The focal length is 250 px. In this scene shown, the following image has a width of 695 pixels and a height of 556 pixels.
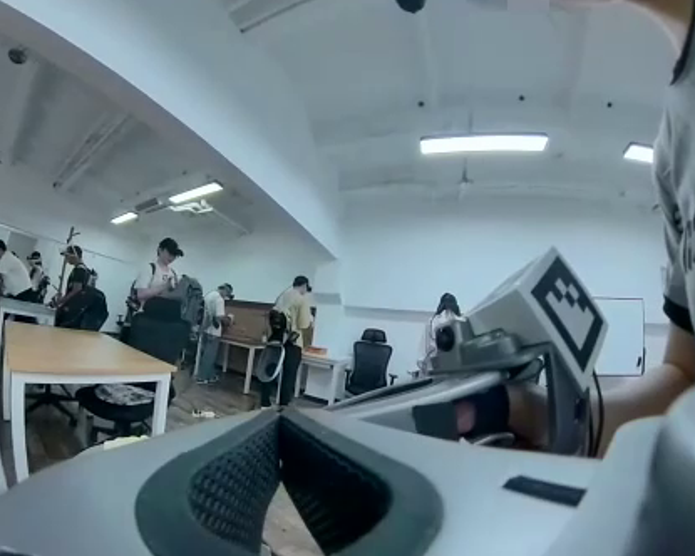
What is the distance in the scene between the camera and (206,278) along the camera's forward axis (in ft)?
13.698

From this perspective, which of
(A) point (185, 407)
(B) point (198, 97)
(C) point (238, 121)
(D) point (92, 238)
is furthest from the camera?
(D) point (92, 238)

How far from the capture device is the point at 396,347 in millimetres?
3352

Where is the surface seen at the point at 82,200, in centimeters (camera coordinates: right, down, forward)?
(-541.4, -182.3, 334.6)

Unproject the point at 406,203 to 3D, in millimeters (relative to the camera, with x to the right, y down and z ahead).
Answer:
(863, -1066, 3669)

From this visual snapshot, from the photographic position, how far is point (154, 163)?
3.083m

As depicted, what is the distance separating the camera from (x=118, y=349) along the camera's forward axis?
3.423 feet

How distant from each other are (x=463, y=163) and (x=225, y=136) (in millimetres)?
2783

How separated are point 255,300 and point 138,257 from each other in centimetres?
356.6

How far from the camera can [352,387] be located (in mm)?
2980

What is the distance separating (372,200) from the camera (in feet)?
12.420

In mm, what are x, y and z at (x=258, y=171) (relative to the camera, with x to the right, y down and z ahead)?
(-653, -841, 1791)

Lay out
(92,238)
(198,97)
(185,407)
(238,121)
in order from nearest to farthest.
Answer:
(198,97)
(238,121)
(185,407)
(92,238)

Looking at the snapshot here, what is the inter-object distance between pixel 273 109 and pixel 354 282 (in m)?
2.363

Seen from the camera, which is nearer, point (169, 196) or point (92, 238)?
point (169, 196)

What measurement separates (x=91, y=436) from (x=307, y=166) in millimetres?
3104

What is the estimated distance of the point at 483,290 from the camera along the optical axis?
128.49 inches

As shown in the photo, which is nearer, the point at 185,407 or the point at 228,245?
the point at 185,407

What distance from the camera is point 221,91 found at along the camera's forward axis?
136.7cm

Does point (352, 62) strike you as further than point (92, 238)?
No

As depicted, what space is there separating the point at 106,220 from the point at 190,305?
4.936m

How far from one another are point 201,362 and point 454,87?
4380mm

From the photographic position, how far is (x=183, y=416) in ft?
5.711
